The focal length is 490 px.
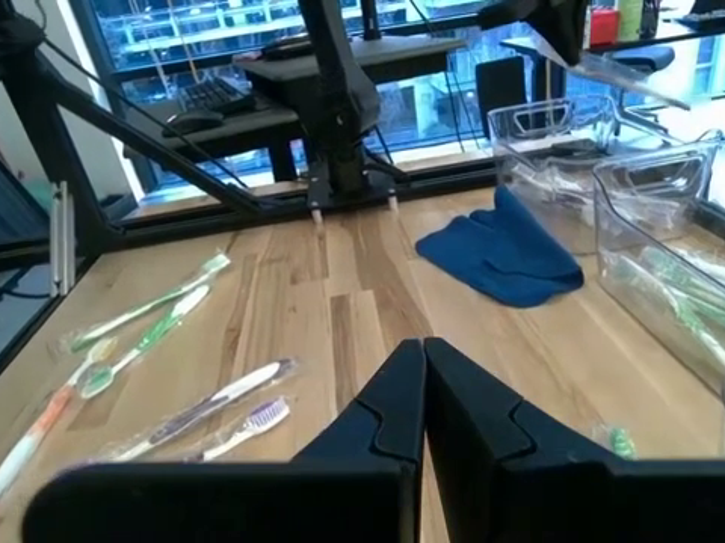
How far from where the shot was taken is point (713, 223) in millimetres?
486

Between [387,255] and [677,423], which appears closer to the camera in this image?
[677,423]

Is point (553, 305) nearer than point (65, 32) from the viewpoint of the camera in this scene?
Yes

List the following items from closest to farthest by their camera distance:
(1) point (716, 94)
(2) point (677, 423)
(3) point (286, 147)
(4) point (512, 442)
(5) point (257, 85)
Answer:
(4) point (512, 442) < (2) point (677, 423) < (3) point (286, 147) < (5) point (257, 85) < (1) point (716, 94)

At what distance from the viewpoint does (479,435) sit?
63 millimetres

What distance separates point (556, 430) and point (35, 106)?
705 mm

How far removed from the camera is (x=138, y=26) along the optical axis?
10.633ft

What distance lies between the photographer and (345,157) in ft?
2.18

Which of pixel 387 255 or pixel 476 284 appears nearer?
pixel 476 284

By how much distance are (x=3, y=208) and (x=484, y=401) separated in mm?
3300

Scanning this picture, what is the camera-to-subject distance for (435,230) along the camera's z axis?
603 millimetres

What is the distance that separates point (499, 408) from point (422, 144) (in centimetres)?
369.5

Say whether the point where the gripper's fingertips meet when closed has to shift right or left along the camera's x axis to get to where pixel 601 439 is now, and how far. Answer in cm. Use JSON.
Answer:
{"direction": "right", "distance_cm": 13.5}

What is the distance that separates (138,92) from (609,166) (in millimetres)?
3630

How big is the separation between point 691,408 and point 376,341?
23.5cm

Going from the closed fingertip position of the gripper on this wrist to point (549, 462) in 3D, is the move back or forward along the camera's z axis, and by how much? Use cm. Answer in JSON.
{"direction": "back", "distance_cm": 5.4}

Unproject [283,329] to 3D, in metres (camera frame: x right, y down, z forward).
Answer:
(-0.073, 0.054, 0.464)

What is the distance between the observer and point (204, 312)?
0.51 m

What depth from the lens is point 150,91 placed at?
340.3 cm

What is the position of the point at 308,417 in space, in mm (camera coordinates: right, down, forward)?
(-38, 106, 360)

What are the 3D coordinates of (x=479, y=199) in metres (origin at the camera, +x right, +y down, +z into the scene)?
(0.160, -0.097, 0.661)

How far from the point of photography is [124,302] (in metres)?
0.55

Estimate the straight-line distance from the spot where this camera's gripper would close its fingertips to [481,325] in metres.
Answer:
0.33

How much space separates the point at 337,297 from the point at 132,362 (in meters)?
0.20

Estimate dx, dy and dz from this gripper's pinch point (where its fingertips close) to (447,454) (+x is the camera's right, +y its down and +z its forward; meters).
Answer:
(-0.001, 0.012, -0.029)

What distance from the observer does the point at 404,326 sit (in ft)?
1.44

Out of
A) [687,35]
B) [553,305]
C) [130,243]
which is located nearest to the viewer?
[553,305]
